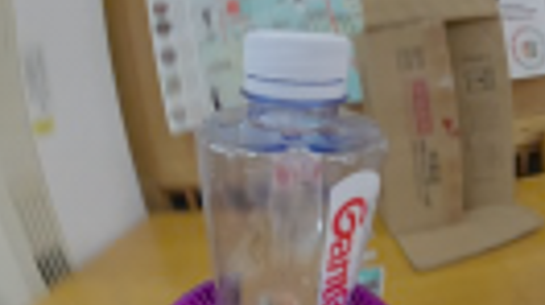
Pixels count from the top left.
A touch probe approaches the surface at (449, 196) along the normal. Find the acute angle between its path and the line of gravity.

89 deg

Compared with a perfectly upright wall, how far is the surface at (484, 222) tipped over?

89 deg

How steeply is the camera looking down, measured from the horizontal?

12 deg

